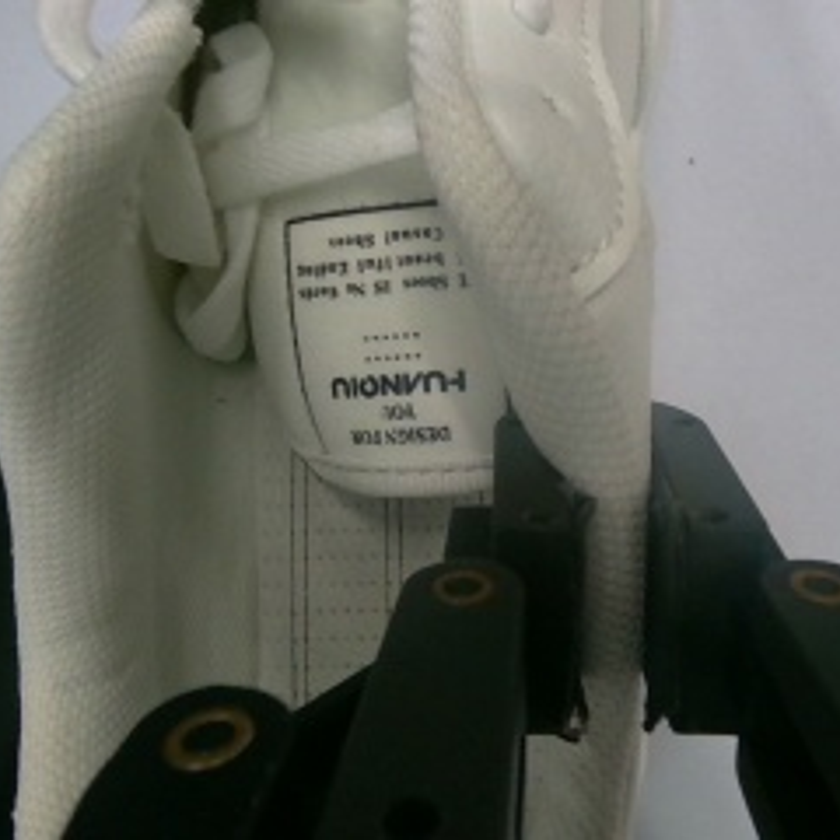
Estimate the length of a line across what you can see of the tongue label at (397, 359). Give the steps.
Real span ≈ 4.3 cm
Edge pixels: (378, 208), (412, 468)
Span in pixels = √((412 − 378)² + (468 − 208)²) = 262 px
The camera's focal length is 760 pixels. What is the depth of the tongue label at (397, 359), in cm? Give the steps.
Depth = focal length × real span / span in pixels = 760 × 4.3 / 262 = 12.5 cm
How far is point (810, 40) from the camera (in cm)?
17.1
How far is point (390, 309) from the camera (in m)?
0.124
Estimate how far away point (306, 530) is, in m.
0.151
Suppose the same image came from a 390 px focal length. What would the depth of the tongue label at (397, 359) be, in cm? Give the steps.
Depth = focal length × real span / span in pixels = 390 × 4.3 / 262 = 6.4 cm
